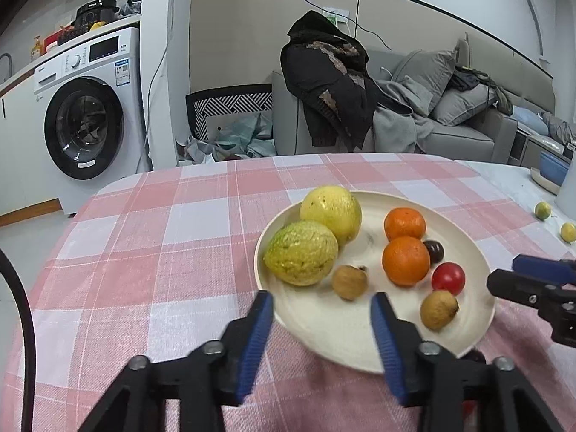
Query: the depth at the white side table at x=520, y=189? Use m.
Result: The camera is 0.657 m from the white side table at x=520, y=189.
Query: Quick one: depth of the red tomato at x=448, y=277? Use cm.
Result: Roughly 18.5 cm from the viewpoint.
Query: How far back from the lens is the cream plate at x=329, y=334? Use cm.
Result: Roughly 16.7 cm.
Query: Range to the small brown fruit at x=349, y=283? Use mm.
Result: The camera is 186 mm from the small brown fruit at x=349, y=283.
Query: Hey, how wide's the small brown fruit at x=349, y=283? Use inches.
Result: I'd say 1.1 in.
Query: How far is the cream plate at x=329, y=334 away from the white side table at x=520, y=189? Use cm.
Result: Around 82.6 cm.
